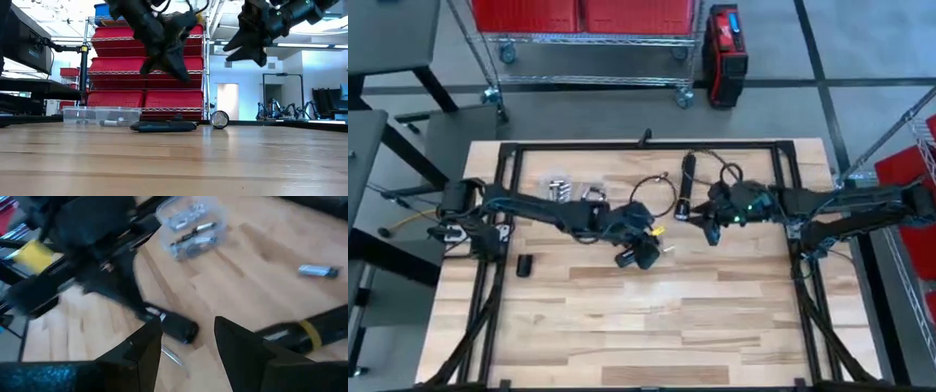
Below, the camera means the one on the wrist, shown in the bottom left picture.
What distance lies between the loose battery seen at column 318, row 272 and the tips of the gripper in m? Answer in JSON.

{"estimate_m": 0.268}

do i go right to grab the short black cylinder seen at column 170, row 325? Answer in JSON.

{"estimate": false}

Up or down in the image to point at the short black cylinder seen at column 170, row 325? Answer in JSON.

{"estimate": "down"}

